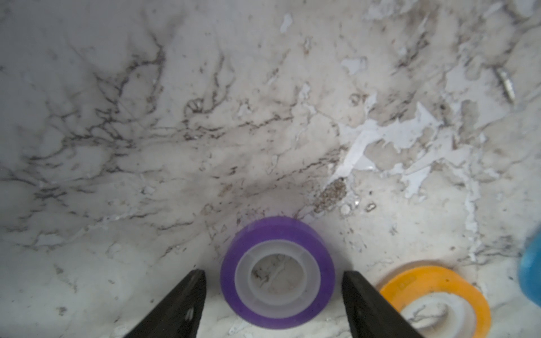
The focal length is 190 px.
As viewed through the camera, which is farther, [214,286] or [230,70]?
[214,286]

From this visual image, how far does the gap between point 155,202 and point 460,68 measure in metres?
0.141

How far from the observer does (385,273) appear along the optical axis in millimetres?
96

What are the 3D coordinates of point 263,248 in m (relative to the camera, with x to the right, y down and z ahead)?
(-0.004, 0.033, 0.088)

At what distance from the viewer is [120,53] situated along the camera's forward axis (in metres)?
0.075

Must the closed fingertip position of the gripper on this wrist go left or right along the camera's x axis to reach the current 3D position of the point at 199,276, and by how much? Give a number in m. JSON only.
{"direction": "left", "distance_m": 0.036}

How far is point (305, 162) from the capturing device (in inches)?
3.32

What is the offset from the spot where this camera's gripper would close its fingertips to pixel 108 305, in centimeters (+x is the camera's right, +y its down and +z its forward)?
(-8.7, 1.6, 0.5)

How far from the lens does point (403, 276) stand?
94 millimetres

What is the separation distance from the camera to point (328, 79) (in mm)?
77

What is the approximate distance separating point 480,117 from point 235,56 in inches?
4.13

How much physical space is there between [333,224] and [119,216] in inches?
4.00

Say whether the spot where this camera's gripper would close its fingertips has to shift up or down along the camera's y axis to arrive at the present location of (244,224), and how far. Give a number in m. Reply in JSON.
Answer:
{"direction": "up", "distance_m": 0.027}

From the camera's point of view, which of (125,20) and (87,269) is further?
(87,269)

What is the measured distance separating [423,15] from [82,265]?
18.4 centimetres

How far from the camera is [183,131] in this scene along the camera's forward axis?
81 millimetres

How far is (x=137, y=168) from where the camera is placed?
84 mm

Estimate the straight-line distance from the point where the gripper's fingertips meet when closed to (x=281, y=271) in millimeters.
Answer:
6

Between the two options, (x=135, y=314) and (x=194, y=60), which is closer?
(x=194, y=60)

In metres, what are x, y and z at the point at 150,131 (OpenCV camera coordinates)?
(-0.053, -0.016, 0.081)

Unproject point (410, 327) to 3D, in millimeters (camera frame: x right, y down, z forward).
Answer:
(44, 47, 61)

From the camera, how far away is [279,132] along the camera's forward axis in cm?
8.1

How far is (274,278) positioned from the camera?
9.7 cm

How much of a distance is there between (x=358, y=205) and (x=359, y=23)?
0.070 metres
